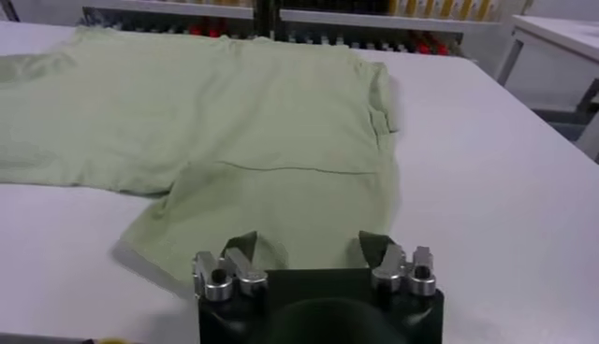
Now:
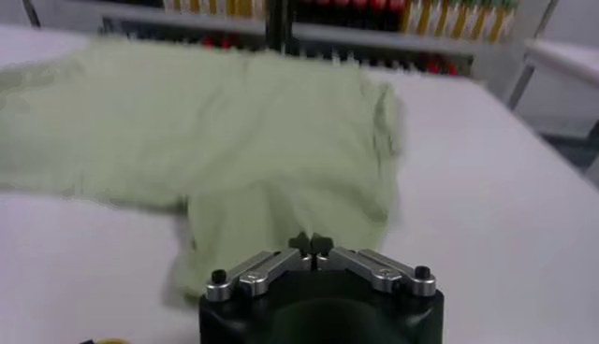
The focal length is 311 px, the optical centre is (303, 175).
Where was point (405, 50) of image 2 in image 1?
[394, 30]
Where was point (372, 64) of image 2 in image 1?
[361, 46]
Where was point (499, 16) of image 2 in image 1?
out of view
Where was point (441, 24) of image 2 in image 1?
[429, 4]
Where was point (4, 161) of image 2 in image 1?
out of view
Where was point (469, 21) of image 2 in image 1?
out of view
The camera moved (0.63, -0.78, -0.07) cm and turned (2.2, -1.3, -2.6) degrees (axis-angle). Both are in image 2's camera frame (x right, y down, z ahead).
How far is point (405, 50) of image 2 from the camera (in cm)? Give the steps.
Same point in image 1: (394, 30)
Lens distortion: small
Without the rotation = (394, 30) rotated by (-2.2, 1.3, 2.6) degrees = (406, 48)
Parallax in y = 48 - 50 = -2 px, too small to triangulate
Depth: about 146.0 cm
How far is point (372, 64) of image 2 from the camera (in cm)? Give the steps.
Same point in image 1: (361, 46)
Lens distortion: small
Without the rotation = (361, 46) rotated by (-2.2, 1.3, 2.6) degrees = (373, 62)
Parallax in y = 62 - 64 = -2 px, too small to triangulate
Depth: about 142.8 cm
